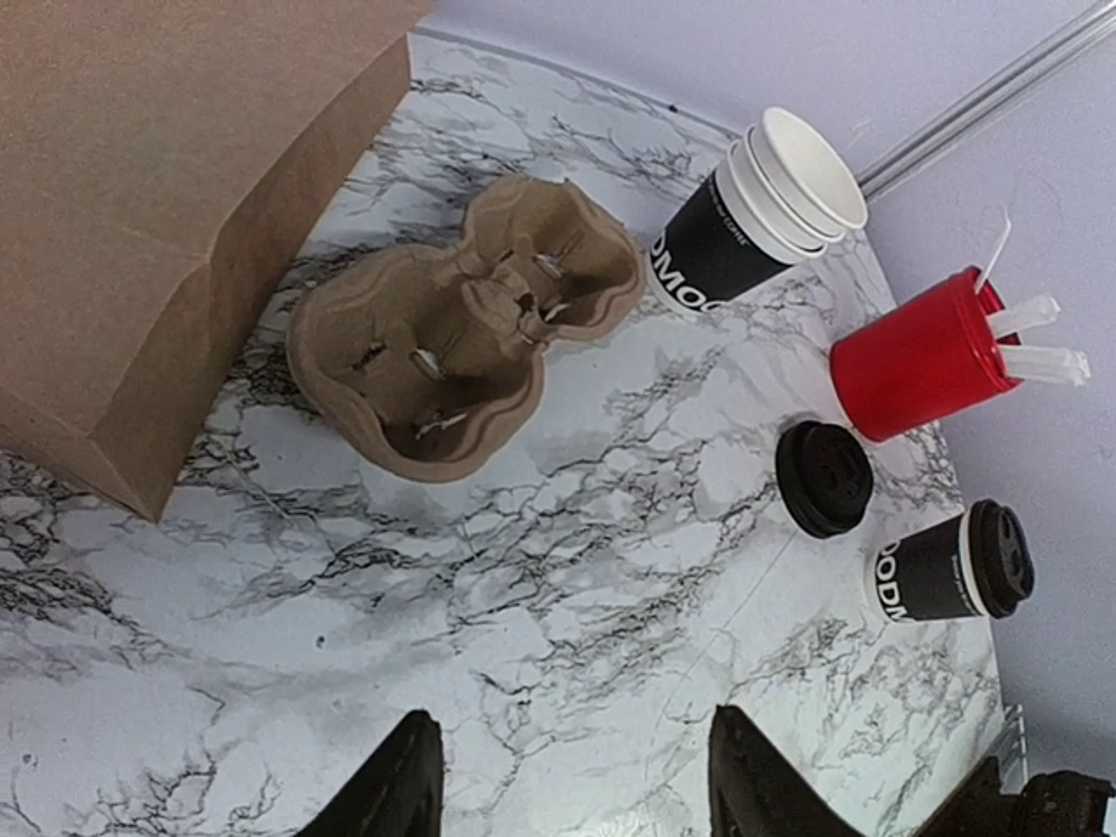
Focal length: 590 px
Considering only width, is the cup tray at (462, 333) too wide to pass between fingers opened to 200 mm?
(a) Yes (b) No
b
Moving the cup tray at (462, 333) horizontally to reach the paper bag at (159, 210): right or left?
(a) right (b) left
b
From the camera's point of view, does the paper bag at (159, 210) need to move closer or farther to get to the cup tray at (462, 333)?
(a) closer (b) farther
b
